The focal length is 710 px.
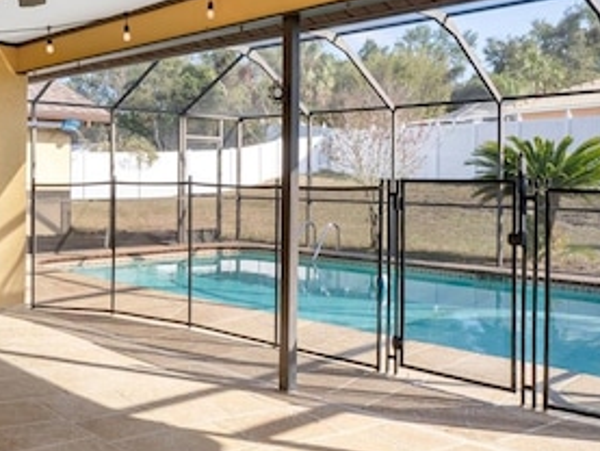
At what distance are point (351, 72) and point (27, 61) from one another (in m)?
8.72

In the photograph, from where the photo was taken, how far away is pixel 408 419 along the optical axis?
13.9 ft

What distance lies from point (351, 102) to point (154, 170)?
15.9 ft

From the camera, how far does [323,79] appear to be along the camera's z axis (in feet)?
51.6

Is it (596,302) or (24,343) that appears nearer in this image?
(24,343)

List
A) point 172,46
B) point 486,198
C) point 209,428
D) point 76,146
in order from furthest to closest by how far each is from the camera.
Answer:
point 76,146
point 486,198
point 172,46
point 209,428

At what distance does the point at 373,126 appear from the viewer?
13145 mm

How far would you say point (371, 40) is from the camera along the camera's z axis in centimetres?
1373

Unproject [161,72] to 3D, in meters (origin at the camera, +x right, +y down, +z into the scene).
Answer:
(-3.29, -3.62, 16.15)

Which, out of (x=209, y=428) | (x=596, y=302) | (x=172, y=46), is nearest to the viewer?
(x=209, y=428)

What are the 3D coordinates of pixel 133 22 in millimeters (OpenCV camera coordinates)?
(-1418, -1724, 5747)

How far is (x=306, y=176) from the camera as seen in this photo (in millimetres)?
12137

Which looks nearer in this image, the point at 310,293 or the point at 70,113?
the point at 310,293

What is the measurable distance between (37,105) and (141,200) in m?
2.42

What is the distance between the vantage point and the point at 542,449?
3850mm

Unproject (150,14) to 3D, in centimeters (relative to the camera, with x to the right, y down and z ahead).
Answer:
(-123, -174, 558)

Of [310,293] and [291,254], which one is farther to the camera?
[310,293]

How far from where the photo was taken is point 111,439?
3.62m

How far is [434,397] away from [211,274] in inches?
259

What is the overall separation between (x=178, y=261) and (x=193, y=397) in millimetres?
6932

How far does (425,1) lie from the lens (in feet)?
13.9

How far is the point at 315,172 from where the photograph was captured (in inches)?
531

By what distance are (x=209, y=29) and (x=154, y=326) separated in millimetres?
2759
